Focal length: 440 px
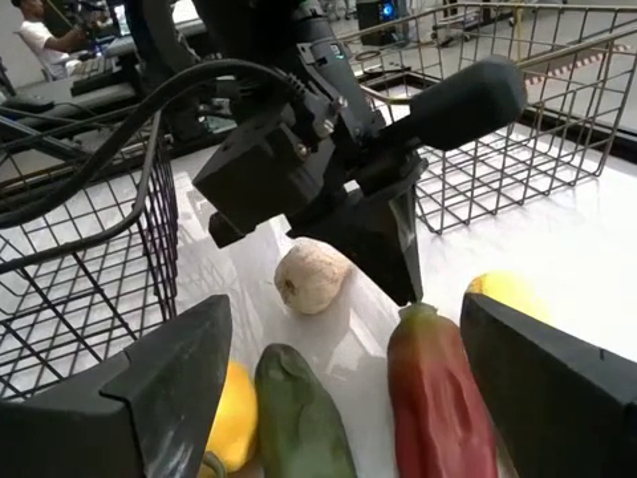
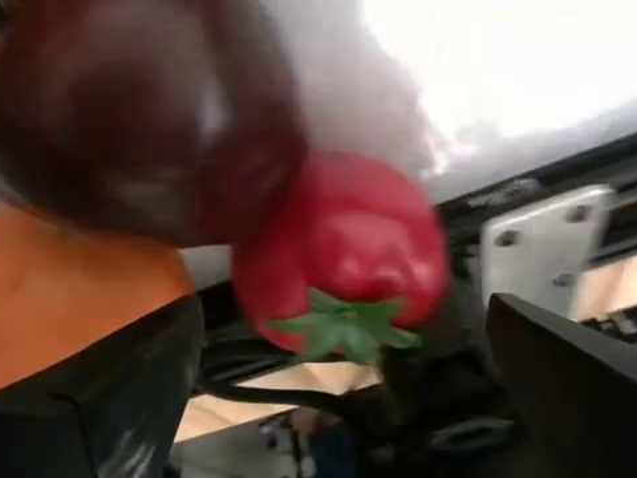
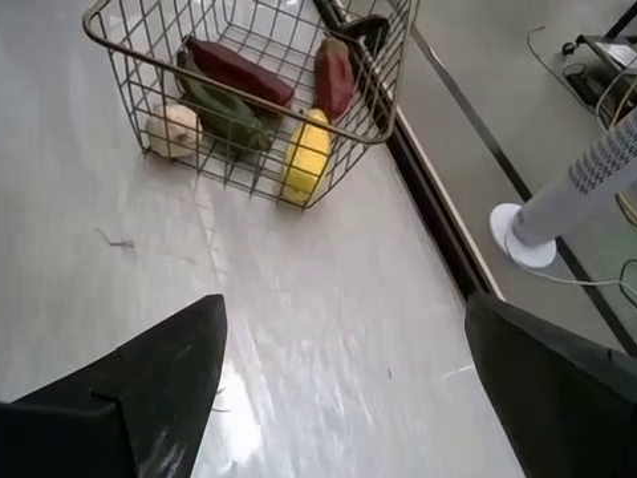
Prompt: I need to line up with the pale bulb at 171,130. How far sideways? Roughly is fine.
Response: Left: 0.13 meters

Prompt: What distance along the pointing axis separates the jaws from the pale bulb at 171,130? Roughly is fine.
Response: 0.29 meters

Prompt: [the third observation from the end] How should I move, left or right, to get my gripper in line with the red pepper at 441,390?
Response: Right

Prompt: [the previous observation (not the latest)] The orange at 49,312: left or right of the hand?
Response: Left

